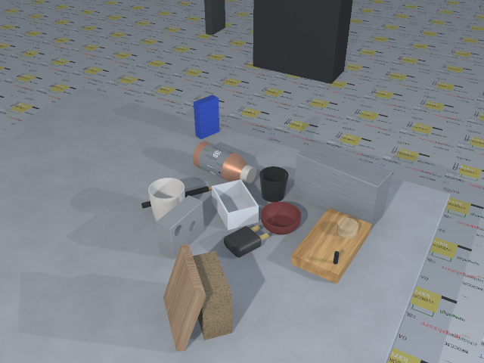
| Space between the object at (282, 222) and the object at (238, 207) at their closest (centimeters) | 0.4 cm |
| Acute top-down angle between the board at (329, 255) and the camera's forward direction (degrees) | 33° |
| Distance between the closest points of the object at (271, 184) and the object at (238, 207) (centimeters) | 2.8 cm |
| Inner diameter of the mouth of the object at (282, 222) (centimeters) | 6.0 cm |
